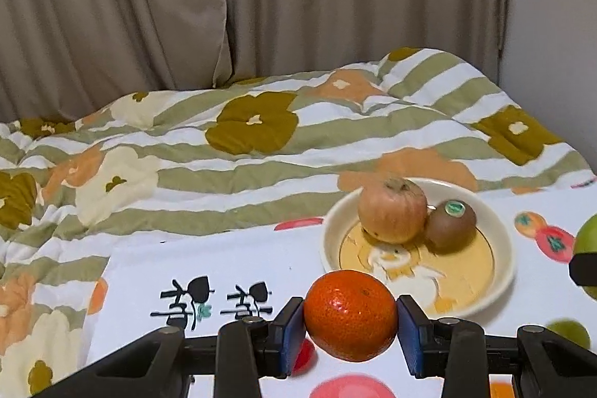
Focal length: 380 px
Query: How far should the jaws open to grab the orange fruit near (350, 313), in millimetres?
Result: About 36 mm.
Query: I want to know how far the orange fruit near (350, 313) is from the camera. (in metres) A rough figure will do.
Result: About 0.13 m.
